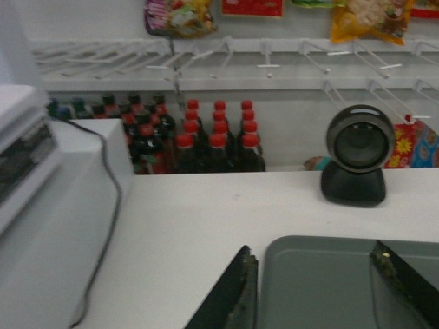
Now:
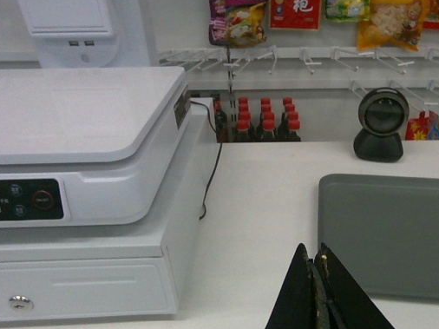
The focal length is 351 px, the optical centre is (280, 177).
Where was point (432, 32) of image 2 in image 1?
[421, 22]
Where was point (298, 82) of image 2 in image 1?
[261, 82]
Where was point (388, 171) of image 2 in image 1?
[364, 223]
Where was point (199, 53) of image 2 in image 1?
[134, 45]
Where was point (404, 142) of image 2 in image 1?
[387, 174]
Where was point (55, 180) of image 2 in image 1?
out of view
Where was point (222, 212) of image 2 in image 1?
[113, 309]
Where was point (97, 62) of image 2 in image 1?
out of view
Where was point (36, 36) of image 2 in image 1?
out of view
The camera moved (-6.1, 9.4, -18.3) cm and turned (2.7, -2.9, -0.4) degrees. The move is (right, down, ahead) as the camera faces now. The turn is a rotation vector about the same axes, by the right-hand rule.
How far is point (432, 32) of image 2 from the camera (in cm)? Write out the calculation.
Same point in image 1: (421, 22)
Lens distortion: small
With the camera's turn undone = (421, 22) rotated by (-2.7, 2.9, 0.4) degrees = (440, 39)
Parallax in x = 440 - 432 = 8 px, too small to triangulate
Depth ≈ 105.5 cm
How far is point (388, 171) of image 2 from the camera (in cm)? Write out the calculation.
Same point in image 1: (364, 223)
Lens distortion: small
With the camera's turn undone = (364, 223) rotated by (-2.7, 2.9, 0.4) degrees = (383, 241)
Parallax in y = 241 - 171 = 70 px
Pixels from centre = 241 - 177 = 64 px
Depth = (focal length · move down - pixels from centre · move ahead) / parallax = (351 · 9.4 - 64 · (-18.3)) / 70 = (3299.4 - (-1171.2)) / 70 = 4470.6 / 70 = 63.9 cm
